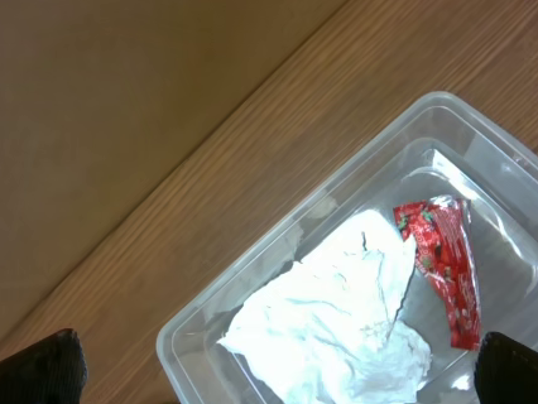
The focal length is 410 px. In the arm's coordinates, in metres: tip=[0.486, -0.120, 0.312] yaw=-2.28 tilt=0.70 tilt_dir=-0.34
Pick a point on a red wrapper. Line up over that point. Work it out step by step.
Red wrapper: pixel (435, 219)
Going straight down, the gripper lands at: (375, 309)
Error right in the picture ~ 0.056 m
Error up in the picture ~ 0.079 m
Picture right, in the arm's axes = (cos(yaw), sin(yaw)) = (cos(-2.28), sin(-2.28)) = (-0.651, -0.759)
Picture up, in the arm's axes = (-sin(yaw), cos(yaw)) = (0.759, -0.651)
Move = error right * picture right + error up * picture up = 0.056 * (-0.651, -0.759) + 0.079 * (0.759, -0.651) = (0.024, -0.094) m
Goal = tip + move = (0.486, -0.120) + (0.024, -0.094) = (0.510, -0.214) m
Distance to move = sqrt(0.024**2 + (-0.094)**2) = 0.097 m
Lined up to begin with (within 0.02 m)? 0.097 >= 0.02, so no
